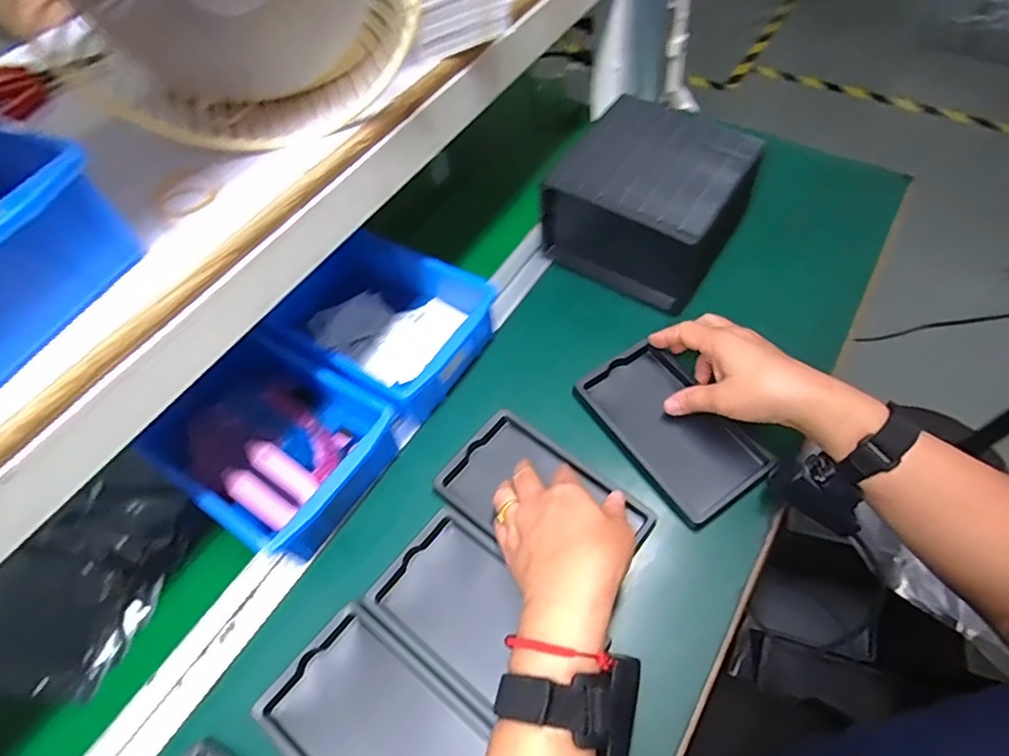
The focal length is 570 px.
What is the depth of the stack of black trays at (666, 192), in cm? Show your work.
Edge pixels: (701, 114), (618, 292)
Physical span ≈ 19.4 cm
Span in the image = √((701 - 618)² + (292 - 114)²) = 196 px
Distance from the camera = focal length · physical span / span in the image = 570 · 19.4 / 196 = 56.4 cm
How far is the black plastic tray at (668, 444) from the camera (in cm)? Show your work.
Edge pixels: (614, 357), (737, 499)
Physical span ≈ 16.1 cm
Span in the image = √((737 - 614)² + (499 - 357)²) = 188 px
Distance from the camera = focal length · physical span / span in the image = 570 · 16.1 / 188 = 48.8 cm
